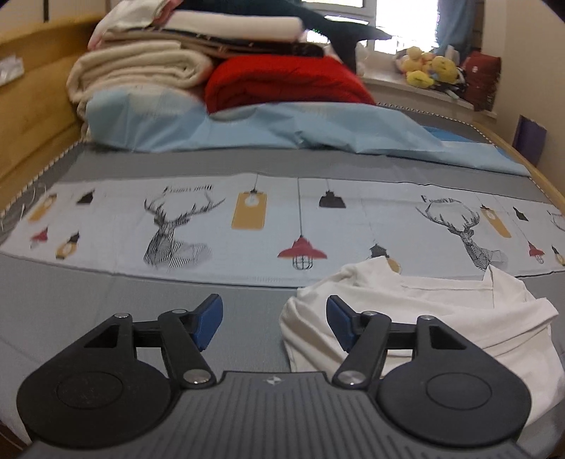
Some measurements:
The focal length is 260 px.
> The surface at 298,292 vs the surface at 86,219: is the first one nearer the camera? Answer yes or no.
Yes.
> The surface at 416,296 nearer to the lens than the surface at 339,192? Answer yes or no.
Yes.
> Which is the closer of the two, the surface at 314,101 or the surface at 410,262? Use a full sentence.
Of the two, the surface at 314,101 and the surface at 410,262, the one nearest the camera is the surface at 410,262.
> what is distance of the surface at 98,47 to the camera
Use a full sentence.
The depth of the surface at 98,47 is 25.0 inches.
> How much is the distance from the surface at 298,292 to the surface at 98,47? Use a full sentence.
As the crow flies, the surface at 298,292 to the surface at 98,47 is 43.9 inches.
> Checking: how far is the surface at 86,219 from the surface at 314,101? Use a full sentence.
In the real scene, the surface at 86,219 and the surface at 314,101 are separated by 28.5 inches, point to point.
